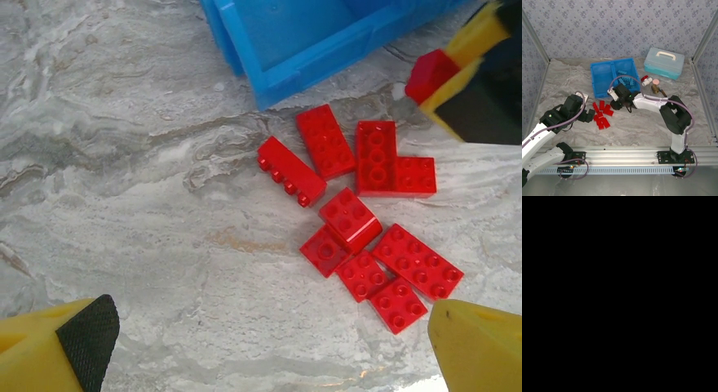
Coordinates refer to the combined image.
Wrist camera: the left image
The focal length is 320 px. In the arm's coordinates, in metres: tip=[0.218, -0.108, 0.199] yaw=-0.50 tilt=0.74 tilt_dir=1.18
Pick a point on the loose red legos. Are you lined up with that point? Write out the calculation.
Loose red legos: pixel (359, 221)
Where the gripper would land if lowered straight down: (291, 299)
Gap right in the picture ≈ 0.056 m
Gap up in the picture ≈ 0.062 m
Picture right, in the arm's axes = (cos(yaw), sin(yaw)) = (cos(-0.50), sin(-0.50)) = (0.878, -0.479)
Picture up, in the arm's axes = (-sin(yaw), cos(yaw)) = (0.479, 0.878)
Move = gap right · picture right + gap up · picture up = 0.056 · (0.878, -0.479) + 0.062 · (0.479, 0.878) = (0.079, 0.028) m
Target = tip + move = (0.218, -0.108) + (0.079, 0.028) = (0.297, -0.080) m
Distance to move = √(0.079² + 0.028²) = 0.084 m
Lined up (within 0.02 m)? 0.084 ≥ 0.02, so no
